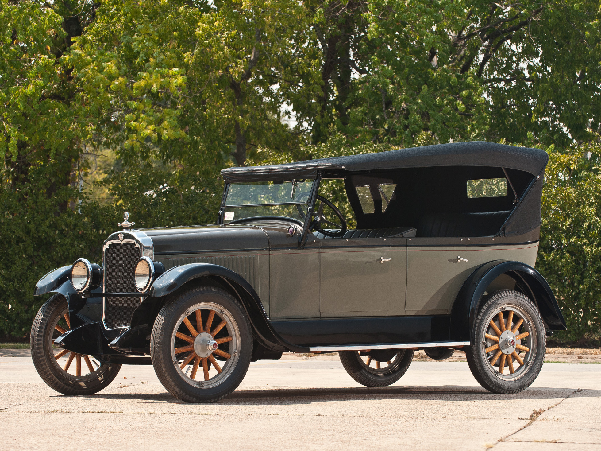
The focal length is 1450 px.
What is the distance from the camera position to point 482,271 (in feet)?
43.9

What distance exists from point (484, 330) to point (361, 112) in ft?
73.9

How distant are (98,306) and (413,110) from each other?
2160cm

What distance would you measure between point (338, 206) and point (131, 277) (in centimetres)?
1306

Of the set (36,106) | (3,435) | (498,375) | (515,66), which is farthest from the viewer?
(515,66)

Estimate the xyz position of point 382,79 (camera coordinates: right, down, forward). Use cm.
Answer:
(193, -343, 3426)

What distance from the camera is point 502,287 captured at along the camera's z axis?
45.9 ft

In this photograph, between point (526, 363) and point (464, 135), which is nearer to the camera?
point (526, 363)

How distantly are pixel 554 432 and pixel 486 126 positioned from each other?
26183mm

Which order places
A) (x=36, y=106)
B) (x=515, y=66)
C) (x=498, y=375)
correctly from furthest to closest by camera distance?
(x=515, y=66)
(x=36, y=106)
(x=498, y=375)

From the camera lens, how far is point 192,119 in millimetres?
33310

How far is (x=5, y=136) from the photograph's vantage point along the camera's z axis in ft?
83.9

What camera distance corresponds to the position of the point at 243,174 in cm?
1394

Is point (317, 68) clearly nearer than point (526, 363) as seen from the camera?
No

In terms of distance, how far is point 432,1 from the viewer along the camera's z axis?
34.6 meters

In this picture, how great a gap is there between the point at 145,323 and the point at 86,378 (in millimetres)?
1684

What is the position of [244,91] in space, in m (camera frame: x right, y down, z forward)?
(-1.30, -3.12, 33.94)

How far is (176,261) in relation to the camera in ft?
38.4

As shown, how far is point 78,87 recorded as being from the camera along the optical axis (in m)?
29.1

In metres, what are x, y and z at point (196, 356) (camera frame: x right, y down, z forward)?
(-0.79, 0.99, 11.00)

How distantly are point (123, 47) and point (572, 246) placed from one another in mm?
11095

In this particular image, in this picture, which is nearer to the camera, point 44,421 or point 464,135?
point 44,421

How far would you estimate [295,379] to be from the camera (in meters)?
16.4
